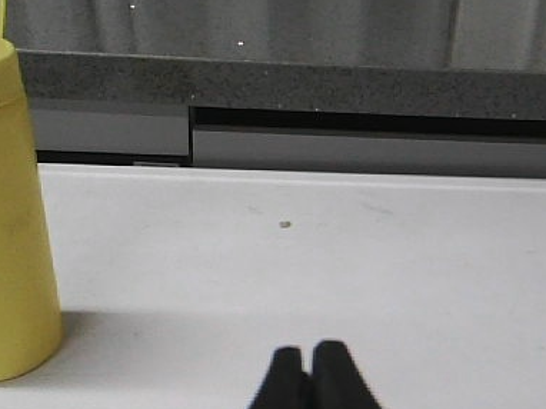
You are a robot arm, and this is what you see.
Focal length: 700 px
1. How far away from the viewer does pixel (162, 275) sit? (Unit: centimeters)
45.5 cm
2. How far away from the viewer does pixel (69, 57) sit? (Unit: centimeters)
55.0 cm
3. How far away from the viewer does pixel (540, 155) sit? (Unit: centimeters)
58.3 cm
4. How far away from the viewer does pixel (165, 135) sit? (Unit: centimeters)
59.4 cm
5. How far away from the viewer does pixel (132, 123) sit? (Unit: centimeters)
59.0 cm
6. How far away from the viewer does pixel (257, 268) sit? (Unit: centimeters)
46.4 cm
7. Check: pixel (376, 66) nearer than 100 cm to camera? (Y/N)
Y
